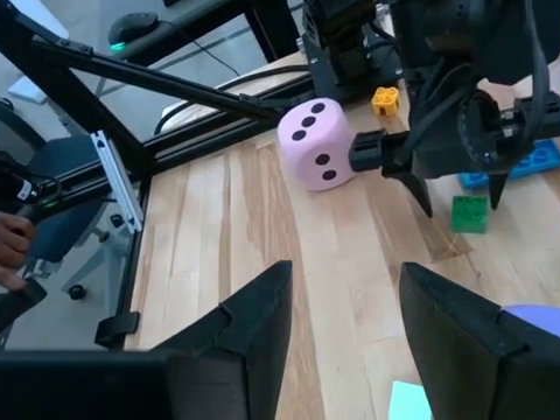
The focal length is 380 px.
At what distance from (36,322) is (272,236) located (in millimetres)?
1771

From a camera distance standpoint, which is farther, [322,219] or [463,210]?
[322,219]

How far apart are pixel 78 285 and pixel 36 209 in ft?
4.054

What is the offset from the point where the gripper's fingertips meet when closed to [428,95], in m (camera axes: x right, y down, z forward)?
(0.093, -0.106, 0.170)

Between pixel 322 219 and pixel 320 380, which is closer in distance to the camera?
pixel 320 380

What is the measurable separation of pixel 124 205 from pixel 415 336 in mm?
542

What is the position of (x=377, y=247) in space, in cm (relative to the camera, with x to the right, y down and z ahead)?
(10.3, 4.0, 39.3)

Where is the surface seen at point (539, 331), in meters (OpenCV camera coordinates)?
(0.045, 0.021, 0.062)

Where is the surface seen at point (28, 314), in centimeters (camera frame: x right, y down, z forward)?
(-115.2, 48.2, 184.1)

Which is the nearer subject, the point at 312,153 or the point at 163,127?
the point at 312,153

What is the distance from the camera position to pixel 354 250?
402 mm

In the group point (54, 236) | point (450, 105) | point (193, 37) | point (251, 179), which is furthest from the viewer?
point (54, 236)

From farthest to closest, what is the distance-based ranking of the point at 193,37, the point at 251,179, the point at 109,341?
the point at 193,37, the point at 251,179, the point at 109,341

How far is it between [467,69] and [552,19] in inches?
2.18

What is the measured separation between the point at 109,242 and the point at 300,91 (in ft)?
4.350

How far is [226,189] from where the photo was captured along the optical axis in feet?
1.779

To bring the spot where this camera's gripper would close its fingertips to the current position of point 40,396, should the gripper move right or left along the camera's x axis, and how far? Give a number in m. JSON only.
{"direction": "left", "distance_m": 0.043}

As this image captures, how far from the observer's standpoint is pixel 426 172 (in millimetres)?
283

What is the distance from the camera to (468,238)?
0.357m

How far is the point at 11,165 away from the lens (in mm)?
668

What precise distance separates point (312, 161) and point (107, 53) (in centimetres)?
63.4

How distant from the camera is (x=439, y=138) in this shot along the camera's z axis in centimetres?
26.6

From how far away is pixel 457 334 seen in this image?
69 mm

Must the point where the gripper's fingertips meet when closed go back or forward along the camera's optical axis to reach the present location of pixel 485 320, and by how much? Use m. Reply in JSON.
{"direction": "back", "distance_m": 0.041}

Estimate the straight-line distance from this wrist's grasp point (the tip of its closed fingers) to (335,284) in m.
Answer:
0.290

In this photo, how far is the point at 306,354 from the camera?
36.0 cm

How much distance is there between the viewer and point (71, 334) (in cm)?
165.5
